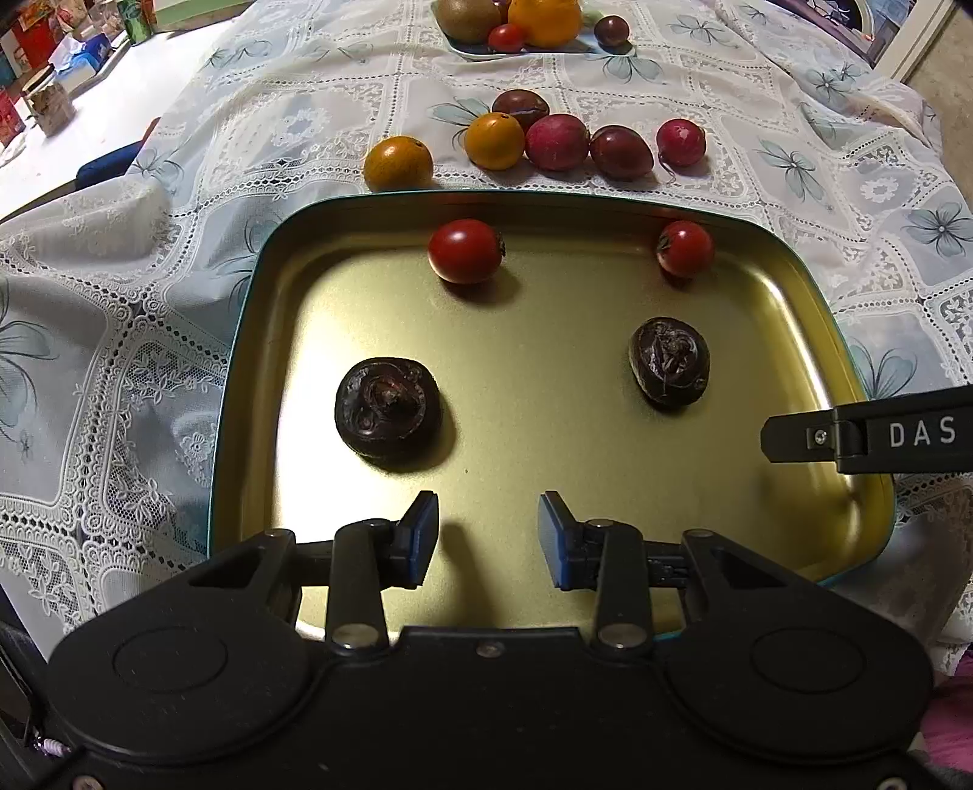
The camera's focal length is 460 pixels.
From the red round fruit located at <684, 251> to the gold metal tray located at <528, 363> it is 11.1cm.
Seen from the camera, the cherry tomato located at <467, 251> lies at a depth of 20.8cm.
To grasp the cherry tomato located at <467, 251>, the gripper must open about 3.7cm.
